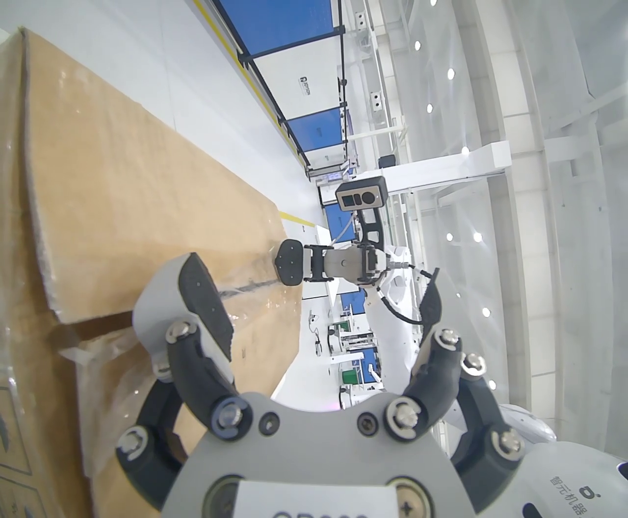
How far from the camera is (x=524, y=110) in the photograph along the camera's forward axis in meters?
3.760

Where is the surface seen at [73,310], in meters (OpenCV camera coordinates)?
(-0.089, 0.018, 0.079)

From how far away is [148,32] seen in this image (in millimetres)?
1129

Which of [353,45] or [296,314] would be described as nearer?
[296,314]

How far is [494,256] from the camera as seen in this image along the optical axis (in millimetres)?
4646

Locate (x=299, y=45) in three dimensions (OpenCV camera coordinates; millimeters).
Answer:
(-211, -2161, 2267)

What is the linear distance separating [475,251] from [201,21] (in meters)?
5.811

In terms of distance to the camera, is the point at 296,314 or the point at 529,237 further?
the point at 529,237

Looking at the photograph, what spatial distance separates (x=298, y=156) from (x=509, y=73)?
399.3cm

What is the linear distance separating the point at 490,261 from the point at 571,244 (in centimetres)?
137.2

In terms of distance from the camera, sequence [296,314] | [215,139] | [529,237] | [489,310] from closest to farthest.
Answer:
[296,314] → [215,139] → [529,237] → [489,310]

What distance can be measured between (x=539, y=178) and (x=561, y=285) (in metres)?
1.894

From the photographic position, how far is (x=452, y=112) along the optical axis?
5.074 metres

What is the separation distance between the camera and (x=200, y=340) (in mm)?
75

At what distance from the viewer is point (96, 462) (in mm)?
78

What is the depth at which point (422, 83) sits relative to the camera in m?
5.525

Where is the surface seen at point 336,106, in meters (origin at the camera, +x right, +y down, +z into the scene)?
(0.249, -2.205, 3.322)

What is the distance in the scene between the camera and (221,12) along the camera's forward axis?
5.916 feet

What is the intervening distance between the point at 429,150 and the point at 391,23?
128.46 inches

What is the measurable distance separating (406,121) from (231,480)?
276.61 inches

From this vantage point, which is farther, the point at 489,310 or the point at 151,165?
the point at 489,310

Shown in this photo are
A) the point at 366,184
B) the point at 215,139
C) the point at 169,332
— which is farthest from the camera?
the point at 215,139

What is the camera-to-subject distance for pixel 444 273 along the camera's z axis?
11.6 cm
